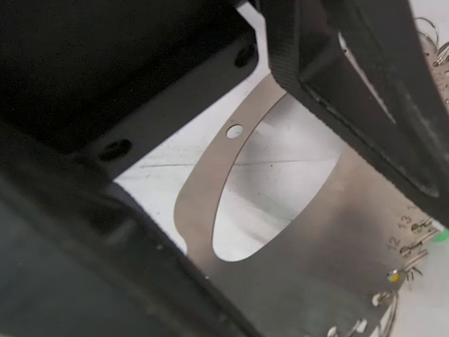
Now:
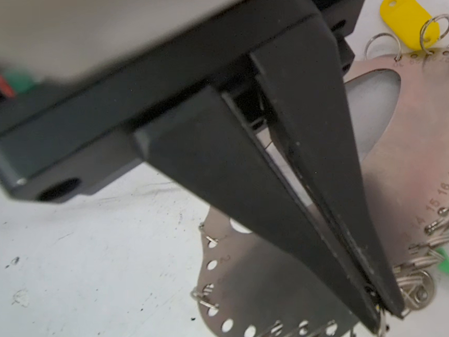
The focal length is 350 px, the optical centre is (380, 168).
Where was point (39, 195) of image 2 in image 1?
moved
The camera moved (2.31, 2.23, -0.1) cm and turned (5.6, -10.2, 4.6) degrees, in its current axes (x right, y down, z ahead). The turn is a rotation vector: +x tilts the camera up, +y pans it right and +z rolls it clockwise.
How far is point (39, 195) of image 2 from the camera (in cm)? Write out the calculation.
Match in image 1: it moved, so can't triangulate
Depth ≈ 7.1 cm
